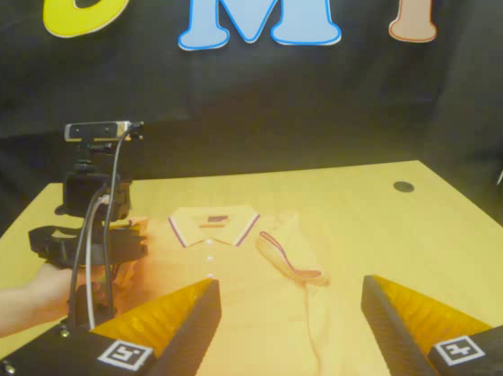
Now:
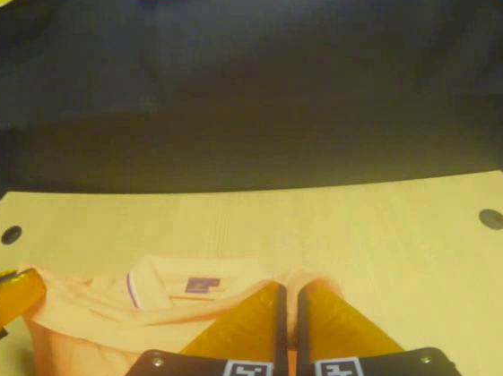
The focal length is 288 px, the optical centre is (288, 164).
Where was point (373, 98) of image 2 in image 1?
[314, 111]
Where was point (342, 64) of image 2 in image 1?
[294, 92]
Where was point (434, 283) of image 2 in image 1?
[357, 214]
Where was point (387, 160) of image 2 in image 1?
[328, 151]
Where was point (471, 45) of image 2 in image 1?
[376, 75]
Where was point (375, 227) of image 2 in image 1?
[320, 189]
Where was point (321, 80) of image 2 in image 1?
[283, 102]
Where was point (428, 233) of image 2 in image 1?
[355, 191]
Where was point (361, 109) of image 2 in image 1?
[307, 118]
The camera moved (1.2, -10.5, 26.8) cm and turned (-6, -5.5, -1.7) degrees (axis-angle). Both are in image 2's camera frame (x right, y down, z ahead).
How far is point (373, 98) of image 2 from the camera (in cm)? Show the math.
In image 1: (314, 111)
Lens distortion: too large to triangulate
Depth by eye ≈ 37.7 cm
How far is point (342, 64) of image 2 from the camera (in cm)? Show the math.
In image 1: (294, 92)
Lens distortion: too large to triangulate
Depth by eye ≈ 34.1 cm
